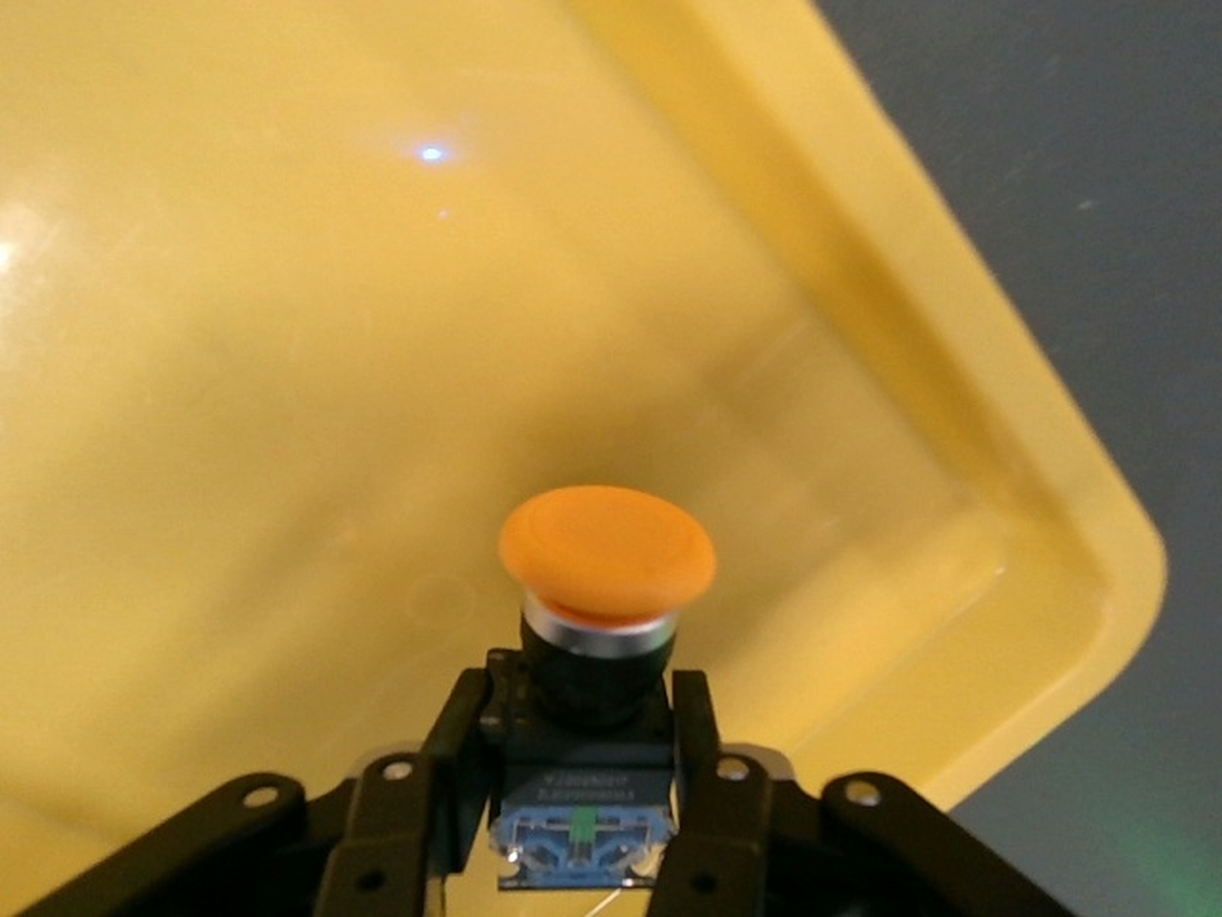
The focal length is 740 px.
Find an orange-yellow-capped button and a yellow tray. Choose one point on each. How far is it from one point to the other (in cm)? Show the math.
Orange-yellow-capped button: at (613, 554), depth ~ 13.0 cm
Yellow tray: at (371, 272), depth ~ 14.3 cm
Gap in the image plane ~ 7.1 cm
Depth gap = 14.3 - 13.0 = 1.3 cm
Straight-line distance = sqrt(gap in the image plane**2 + depth gap**2) = sqrt(7.1**2 + 1.3**2) = 7.2 cm
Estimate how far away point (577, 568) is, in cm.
12.6
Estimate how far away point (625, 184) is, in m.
0.15
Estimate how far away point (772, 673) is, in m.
0.21
